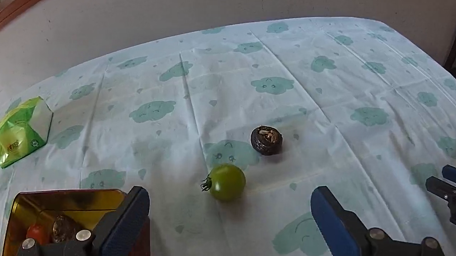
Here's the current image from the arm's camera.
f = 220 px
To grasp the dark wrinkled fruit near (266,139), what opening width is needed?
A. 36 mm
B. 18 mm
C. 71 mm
A. 36 mm
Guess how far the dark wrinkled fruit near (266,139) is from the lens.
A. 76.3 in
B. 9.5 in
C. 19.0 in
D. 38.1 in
B. 9.5 in
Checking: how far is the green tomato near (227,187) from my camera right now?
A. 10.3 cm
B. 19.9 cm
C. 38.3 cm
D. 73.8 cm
B. 19.9 cm
